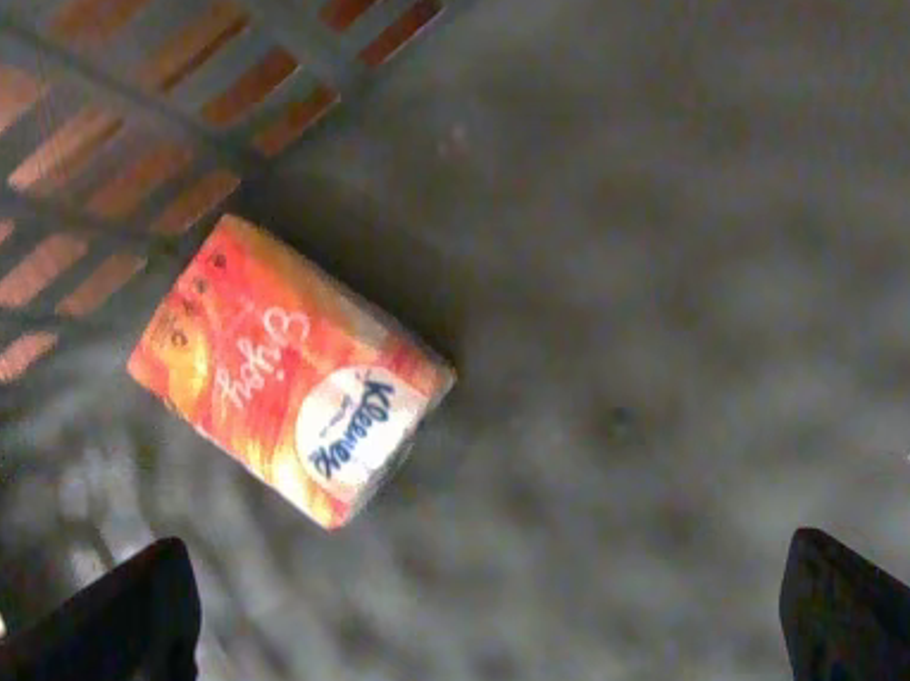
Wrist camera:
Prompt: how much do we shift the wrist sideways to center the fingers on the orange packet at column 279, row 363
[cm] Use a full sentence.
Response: To line the gripper up with the orange packet at column 279, row 363, it needs to move 5.5 cm left.

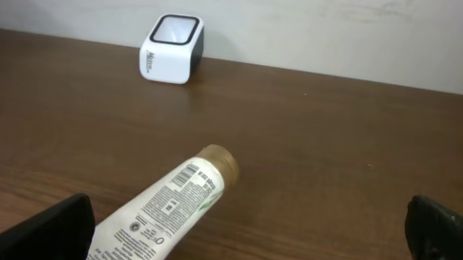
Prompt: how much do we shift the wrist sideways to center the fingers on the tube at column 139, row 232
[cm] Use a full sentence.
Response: To line the gripper up with the tube at column 139, row 232, it needs to move 8.3 cm left.

